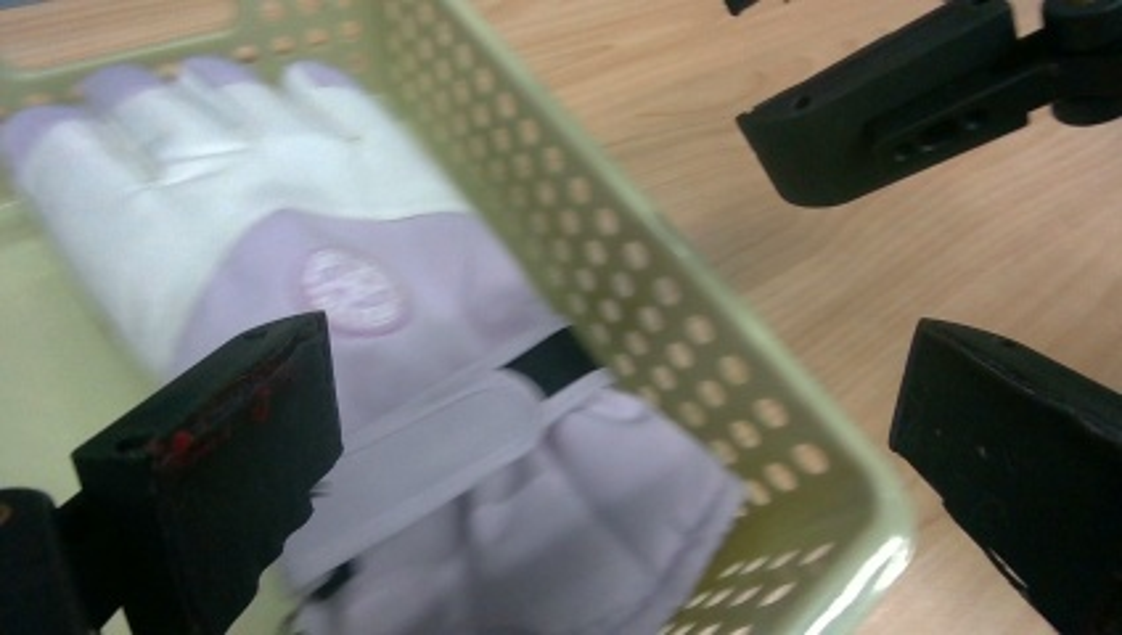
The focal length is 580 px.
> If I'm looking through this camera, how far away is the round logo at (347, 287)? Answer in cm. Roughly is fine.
About 15 cm.
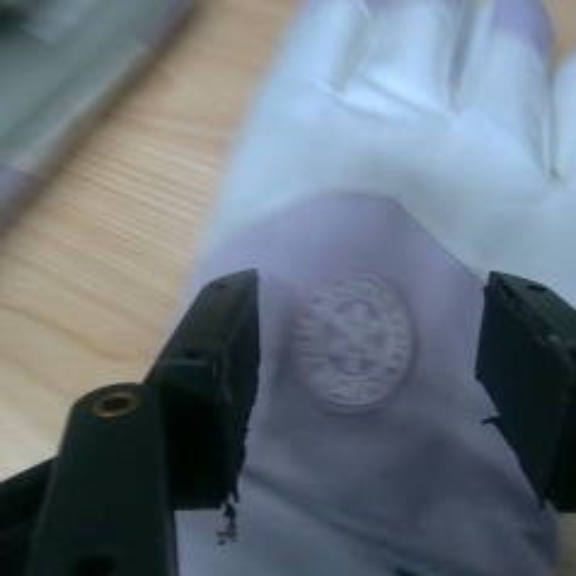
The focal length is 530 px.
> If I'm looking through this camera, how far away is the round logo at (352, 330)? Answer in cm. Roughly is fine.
About 14 cm.
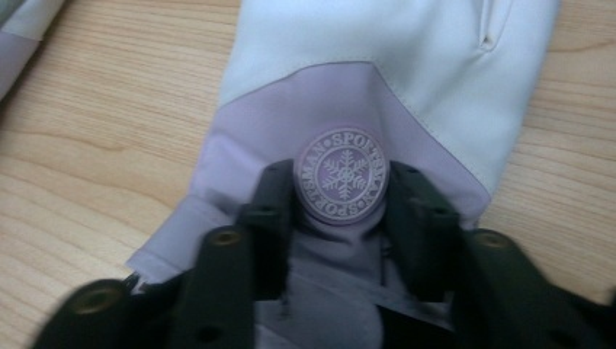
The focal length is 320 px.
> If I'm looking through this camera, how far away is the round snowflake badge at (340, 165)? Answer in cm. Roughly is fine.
About 9 cm.
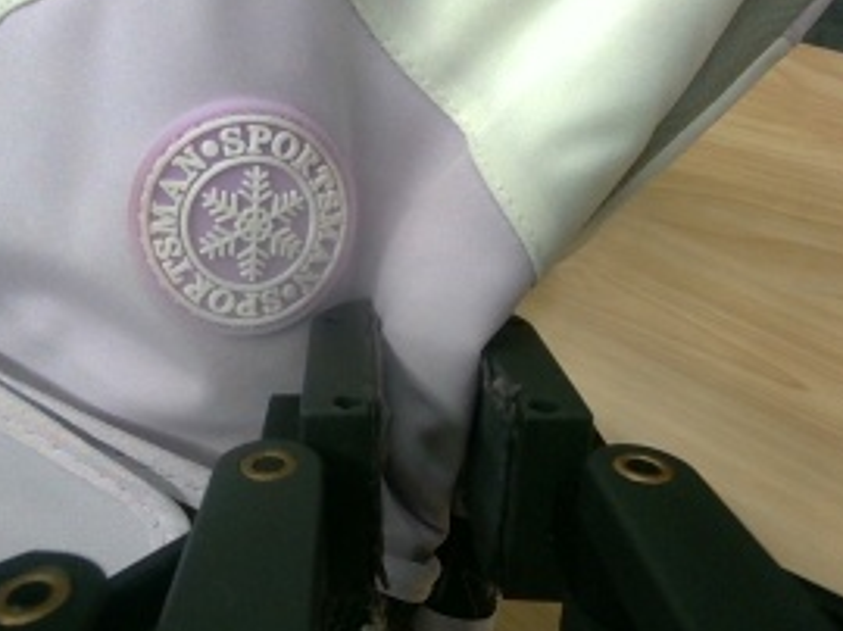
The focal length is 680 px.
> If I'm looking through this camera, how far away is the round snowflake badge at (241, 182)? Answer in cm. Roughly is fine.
About 9 cm.
